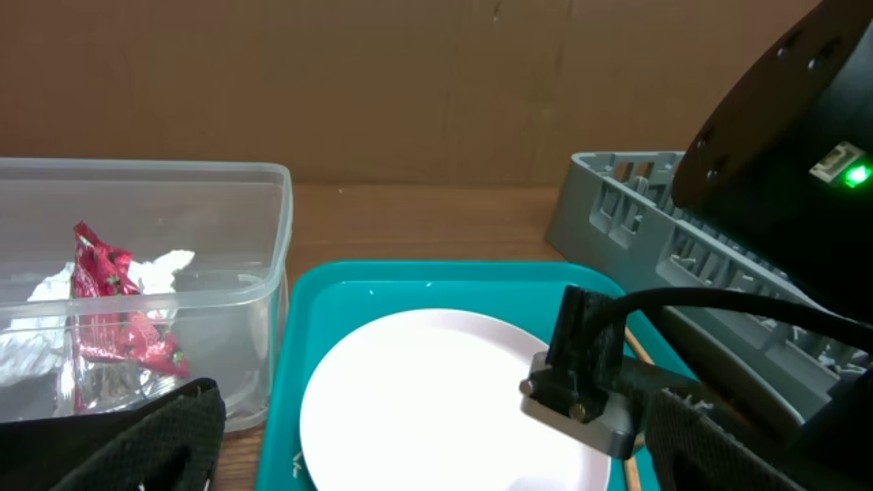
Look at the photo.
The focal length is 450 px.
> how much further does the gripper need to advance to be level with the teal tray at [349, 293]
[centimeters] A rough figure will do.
Approx. 26 centimeters.
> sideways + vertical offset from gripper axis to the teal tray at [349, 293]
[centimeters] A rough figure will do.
8 centimeters to the left, 14 centimeters down.
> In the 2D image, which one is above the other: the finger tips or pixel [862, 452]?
The finger tips appear above pixel [862, 452] in the 2D image.
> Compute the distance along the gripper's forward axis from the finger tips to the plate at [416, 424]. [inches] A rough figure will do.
Approx. 5 inches.
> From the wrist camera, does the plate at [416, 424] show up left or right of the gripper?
Left.
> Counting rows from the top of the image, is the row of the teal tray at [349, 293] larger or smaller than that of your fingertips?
The row number is smaller for the teal tray at [349, 293].
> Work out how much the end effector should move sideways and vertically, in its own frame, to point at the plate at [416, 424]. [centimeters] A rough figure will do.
1 centimeter to the left, 15 centimeters down.
